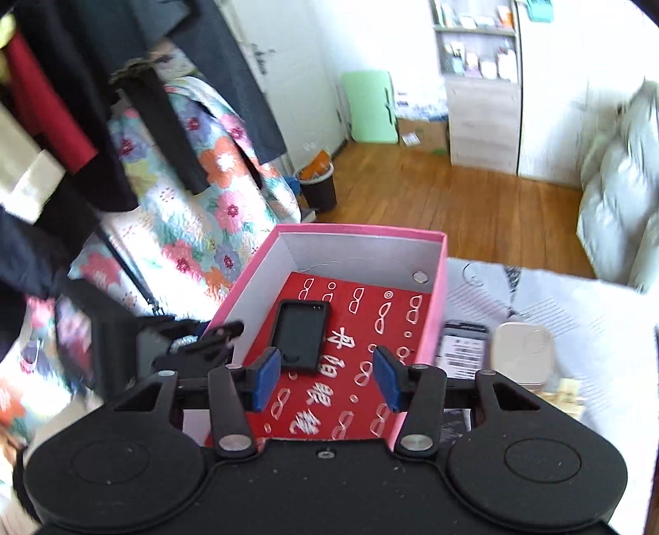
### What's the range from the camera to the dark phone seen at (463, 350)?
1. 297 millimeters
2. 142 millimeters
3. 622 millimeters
1. 297 millimeters

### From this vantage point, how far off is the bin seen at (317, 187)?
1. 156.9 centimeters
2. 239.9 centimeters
1. 156.9 centimeters

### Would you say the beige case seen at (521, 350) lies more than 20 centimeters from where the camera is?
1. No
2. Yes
2. Yes

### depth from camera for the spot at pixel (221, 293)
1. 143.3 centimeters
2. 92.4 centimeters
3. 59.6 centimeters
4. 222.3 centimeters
2. 92.4 centimeters

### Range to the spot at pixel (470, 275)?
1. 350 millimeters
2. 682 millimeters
1. 350 millimeters

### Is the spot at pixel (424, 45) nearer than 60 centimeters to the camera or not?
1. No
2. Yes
1. No

